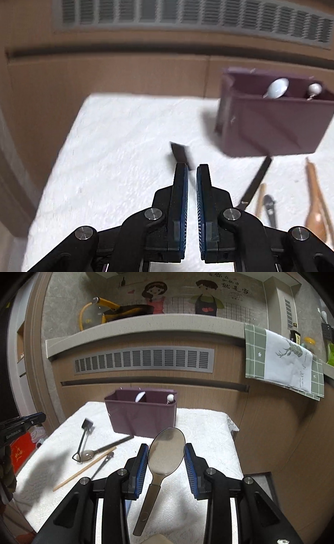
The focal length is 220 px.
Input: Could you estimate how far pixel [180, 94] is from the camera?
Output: About 446 mm
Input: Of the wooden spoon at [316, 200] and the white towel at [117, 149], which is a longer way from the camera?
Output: The white towel
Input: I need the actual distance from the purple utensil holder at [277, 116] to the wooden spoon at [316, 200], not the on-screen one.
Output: About 128 mm
